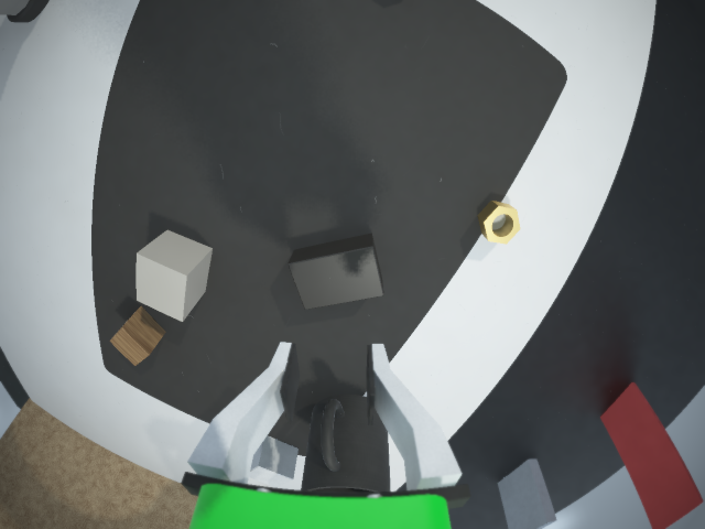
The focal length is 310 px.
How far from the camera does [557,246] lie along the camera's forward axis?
8.33 inches

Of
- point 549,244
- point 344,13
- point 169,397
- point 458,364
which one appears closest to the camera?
point 344,13

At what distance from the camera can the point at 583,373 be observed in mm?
1401

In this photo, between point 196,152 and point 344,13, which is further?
point 196,152

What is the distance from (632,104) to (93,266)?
19.91 inches

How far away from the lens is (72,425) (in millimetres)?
445

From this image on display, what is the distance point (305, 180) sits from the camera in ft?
0.645

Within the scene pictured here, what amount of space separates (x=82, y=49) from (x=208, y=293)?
0.248m

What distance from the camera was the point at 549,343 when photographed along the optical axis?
1.283 meters

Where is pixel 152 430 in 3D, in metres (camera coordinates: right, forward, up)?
(-0.318, 0.373, -0.264)

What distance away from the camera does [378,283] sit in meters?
0.204

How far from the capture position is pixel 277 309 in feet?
0.804

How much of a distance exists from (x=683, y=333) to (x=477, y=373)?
8.347 ft

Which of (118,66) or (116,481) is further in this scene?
(116,481)

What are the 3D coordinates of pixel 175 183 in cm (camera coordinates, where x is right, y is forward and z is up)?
(-13.0, 19.8, 6.0)

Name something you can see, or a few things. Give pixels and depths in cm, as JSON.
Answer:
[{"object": "mug", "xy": [350, 446], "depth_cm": 23.7}, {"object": "cube", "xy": [172, 273], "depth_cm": 18.3}, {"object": "block", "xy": [337, 271], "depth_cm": 20.1}, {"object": "nut", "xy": [506, 228], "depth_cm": 20.0}]

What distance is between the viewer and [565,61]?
0.146m

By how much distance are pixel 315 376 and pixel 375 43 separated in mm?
275
